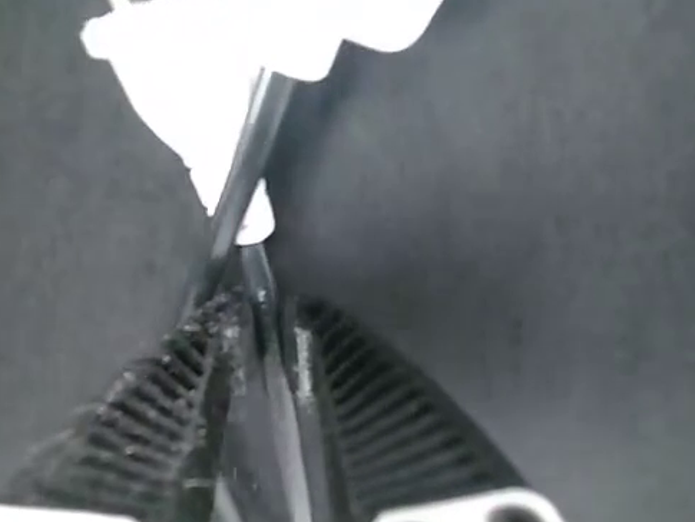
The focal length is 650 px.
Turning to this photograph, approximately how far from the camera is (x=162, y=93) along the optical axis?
0.114 meters

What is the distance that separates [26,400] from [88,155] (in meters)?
0.069

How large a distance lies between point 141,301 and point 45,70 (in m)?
0.052

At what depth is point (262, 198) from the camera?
0.123 metres

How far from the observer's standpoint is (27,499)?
0.080 metres

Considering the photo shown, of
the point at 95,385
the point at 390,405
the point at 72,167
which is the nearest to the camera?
the point at 390,405

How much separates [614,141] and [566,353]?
0.046 meters

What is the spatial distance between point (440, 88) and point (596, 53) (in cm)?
2.5

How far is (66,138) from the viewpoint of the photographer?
122 millimetres

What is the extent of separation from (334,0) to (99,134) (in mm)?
56

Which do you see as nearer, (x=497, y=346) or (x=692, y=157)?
(x=692, y=157)

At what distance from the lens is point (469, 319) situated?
0.135m

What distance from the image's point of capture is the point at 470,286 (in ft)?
0.429

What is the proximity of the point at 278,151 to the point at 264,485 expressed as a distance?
0.094 m

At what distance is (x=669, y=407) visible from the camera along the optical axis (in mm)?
145

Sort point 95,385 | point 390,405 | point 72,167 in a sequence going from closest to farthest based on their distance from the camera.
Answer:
1. point 390,405
2. point 72,167
3. point 95,385

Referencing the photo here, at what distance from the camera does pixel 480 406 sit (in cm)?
14.6

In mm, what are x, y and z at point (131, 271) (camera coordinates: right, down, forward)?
(-46, 2, 137)

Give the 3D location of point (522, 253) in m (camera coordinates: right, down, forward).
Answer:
(0.033, -0.002, 0.127)

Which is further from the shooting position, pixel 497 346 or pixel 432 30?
pixel 497 346

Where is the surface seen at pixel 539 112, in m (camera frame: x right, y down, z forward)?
(0.033, -0.025, 0.112)

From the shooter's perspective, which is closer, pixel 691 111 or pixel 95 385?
pixel 691 111

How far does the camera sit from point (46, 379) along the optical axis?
0.500 ft
